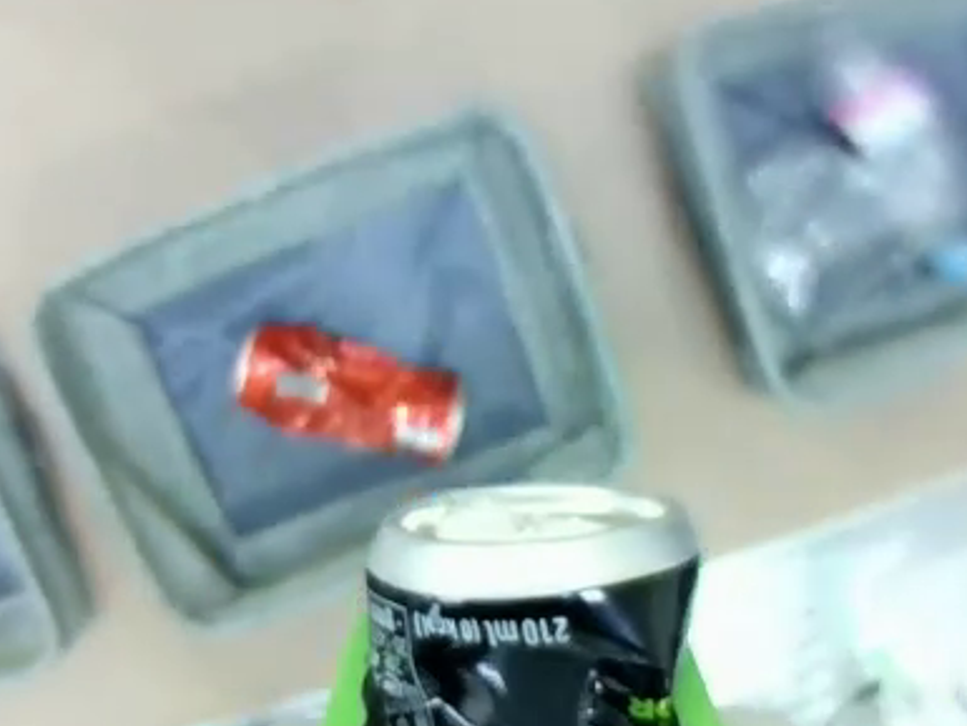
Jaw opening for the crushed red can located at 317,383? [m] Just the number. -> 0.060
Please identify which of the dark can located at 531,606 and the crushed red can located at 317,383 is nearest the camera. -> dark can
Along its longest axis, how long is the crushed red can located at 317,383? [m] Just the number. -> 0.127
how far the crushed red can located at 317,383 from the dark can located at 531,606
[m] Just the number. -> 0.405
